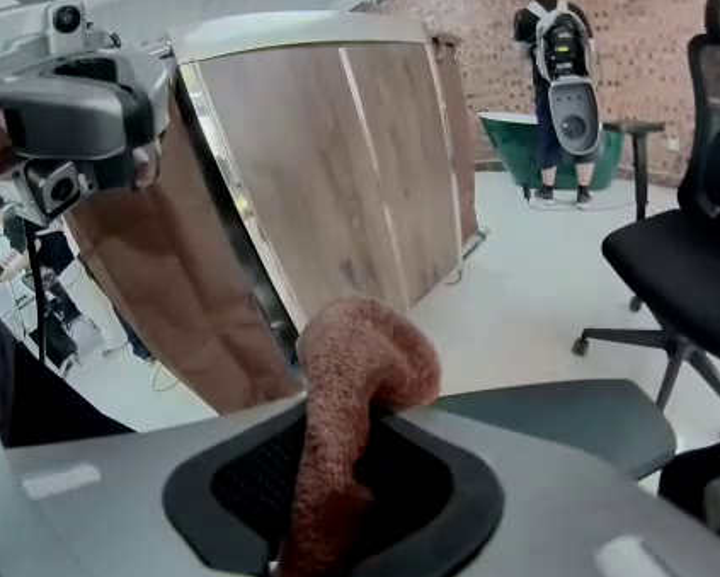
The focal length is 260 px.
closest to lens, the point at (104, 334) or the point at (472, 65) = point at (104, 334)
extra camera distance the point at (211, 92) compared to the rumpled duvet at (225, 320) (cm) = rumpled duvet not visible
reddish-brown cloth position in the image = (348, 380)
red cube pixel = not in view
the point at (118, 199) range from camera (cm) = 31.4
